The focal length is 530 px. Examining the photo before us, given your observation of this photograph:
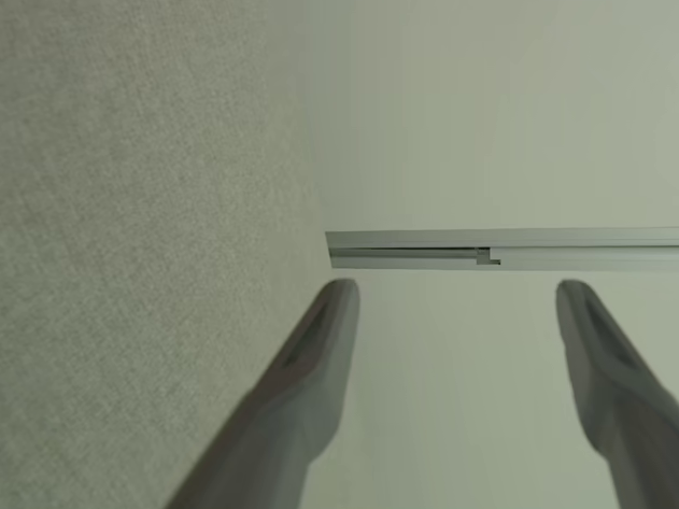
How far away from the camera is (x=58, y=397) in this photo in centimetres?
18.2

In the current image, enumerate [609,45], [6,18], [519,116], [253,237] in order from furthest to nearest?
1. [519,116]
2. [609,45]
3. [253,237]
4. [6,18]

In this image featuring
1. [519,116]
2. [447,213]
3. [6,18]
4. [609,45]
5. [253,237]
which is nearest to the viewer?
[6,18]

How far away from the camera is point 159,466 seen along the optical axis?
0.22 meters

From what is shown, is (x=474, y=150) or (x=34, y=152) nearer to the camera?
(x=34, y=152)

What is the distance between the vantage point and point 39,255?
0.18 m

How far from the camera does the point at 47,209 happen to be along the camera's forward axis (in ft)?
0.59

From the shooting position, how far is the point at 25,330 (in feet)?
0.57

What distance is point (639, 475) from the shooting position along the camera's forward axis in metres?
0.06

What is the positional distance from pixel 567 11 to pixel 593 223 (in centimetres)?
27.3

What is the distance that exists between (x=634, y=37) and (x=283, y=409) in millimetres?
657

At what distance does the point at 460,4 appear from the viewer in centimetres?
60.7

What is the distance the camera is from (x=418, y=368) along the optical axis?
855 mm

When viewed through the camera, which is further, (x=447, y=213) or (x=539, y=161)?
(x=447, y=213)

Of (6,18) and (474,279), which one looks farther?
(474,279)

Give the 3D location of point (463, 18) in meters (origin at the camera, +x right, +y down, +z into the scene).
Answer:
(0.146, -0.283, 0.613)

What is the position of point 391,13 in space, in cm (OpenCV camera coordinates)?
(6.2, -29.0, 63.7)

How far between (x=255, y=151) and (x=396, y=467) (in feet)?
2.64

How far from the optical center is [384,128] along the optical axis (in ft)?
2.30

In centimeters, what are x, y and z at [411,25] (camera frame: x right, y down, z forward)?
(8.7, -27.8, 63.4)

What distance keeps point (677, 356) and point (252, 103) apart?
2.392 ft

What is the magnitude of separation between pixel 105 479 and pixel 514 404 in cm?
74.7

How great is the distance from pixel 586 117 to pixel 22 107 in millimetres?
605
